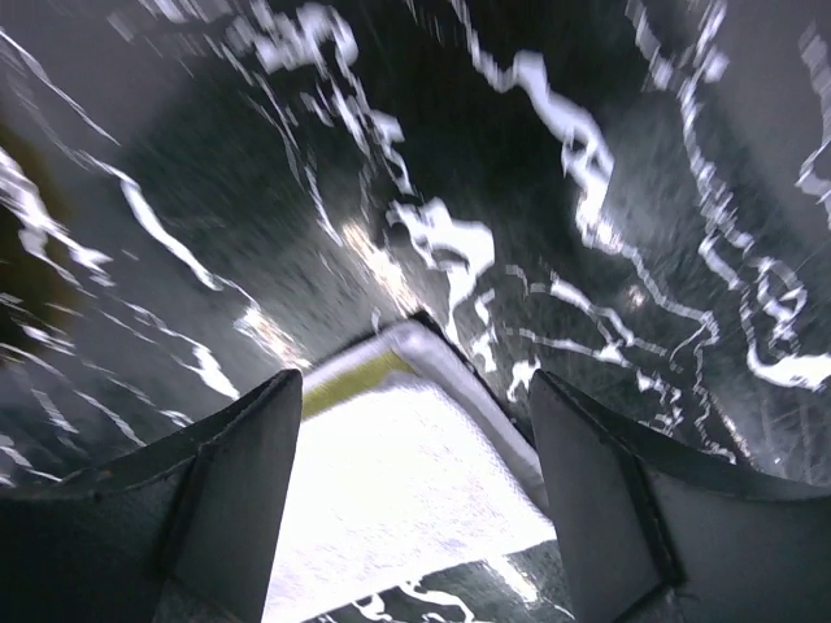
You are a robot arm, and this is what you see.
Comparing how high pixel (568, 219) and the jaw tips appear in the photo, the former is higher.
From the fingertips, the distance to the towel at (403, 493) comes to 0.119 m.
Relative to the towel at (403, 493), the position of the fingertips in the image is higher.
